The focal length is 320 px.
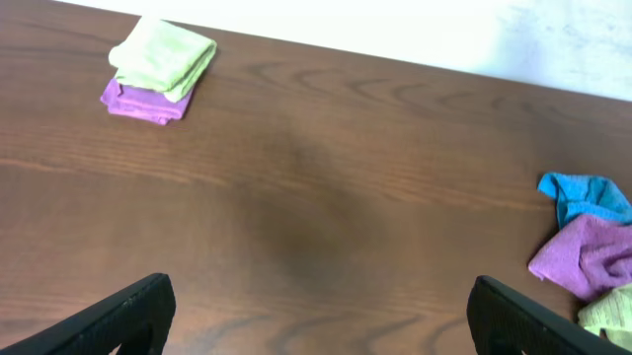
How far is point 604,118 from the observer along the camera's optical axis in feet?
2.552

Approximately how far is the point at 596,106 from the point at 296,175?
80.2cm

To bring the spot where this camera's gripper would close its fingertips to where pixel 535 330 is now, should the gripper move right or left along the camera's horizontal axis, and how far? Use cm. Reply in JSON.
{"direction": "right", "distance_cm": 4.7}

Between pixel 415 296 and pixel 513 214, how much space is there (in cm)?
26.3

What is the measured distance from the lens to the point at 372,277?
18.48 inches

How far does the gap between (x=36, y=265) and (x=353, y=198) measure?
1.419ft

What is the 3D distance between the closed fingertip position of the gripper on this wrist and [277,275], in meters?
0.366

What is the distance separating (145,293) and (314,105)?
1.816 ft

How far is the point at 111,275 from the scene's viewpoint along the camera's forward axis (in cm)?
40.1

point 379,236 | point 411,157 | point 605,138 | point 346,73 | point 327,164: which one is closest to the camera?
point 379,236

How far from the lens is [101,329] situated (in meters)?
0.065

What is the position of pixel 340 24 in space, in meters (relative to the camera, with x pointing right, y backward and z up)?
(0.046, -0.673, 0.326)

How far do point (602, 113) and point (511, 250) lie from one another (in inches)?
21.07

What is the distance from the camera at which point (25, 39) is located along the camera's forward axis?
1.791 ft

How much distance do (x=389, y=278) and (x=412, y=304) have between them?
4.7 cm

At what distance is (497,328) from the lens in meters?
0.081

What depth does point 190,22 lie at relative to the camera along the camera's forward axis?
0.663m

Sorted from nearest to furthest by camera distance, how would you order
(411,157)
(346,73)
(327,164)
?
(327,164) → (411,157) → (346,73)

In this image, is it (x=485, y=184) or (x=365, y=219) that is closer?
(x=365, y=219)

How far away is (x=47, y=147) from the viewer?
1.524 ft

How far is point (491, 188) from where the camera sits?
596 millimetres

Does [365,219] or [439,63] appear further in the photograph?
[439,63]

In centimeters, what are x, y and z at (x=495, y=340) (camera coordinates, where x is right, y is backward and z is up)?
(4.6, -8.2, -4.2)

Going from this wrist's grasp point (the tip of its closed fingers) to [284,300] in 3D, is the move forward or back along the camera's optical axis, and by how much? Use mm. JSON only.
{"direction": "forward", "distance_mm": 334}

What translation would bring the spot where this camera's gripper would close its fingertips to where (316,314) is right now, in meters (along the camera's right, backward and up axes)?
(-0.002, -0.334, -0.148)

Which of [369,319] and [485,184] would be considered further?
[485,184]

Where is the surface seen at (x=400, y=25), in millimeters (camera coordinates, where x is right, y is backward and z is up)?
(173, -674, 324)
